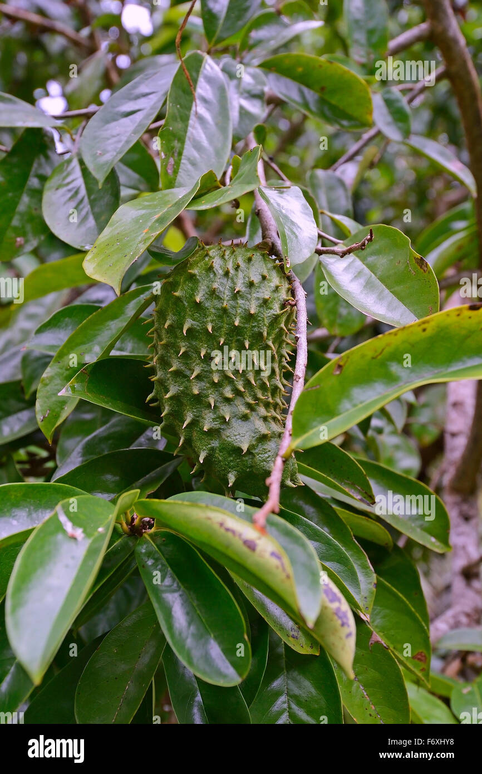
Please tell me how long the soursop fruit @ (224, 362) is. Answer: 0.197 meters.
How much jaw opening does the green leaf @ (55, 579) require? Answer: 0.045 meters.
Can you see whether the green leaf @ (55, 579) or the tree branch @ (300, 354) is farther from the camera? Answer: The tree branch.
